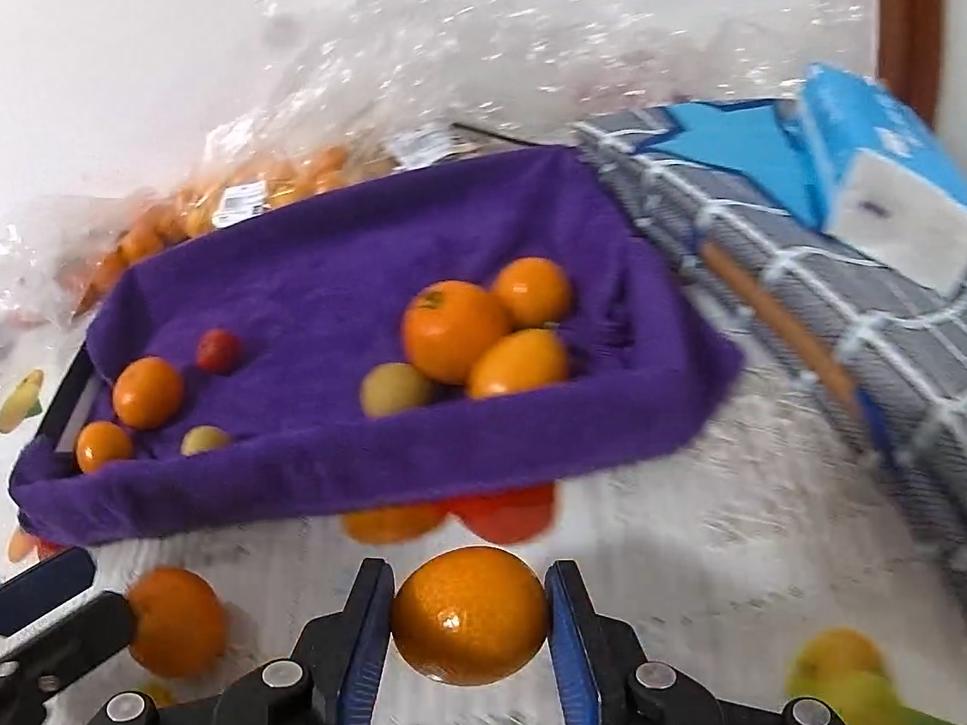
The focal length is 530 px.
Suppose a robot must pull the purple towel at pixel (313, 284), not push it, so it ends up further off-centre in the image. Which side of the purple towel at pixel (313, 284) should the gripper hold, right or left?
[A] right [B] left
B
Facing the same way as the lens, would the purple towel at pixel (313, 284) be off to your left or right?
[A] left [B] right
A
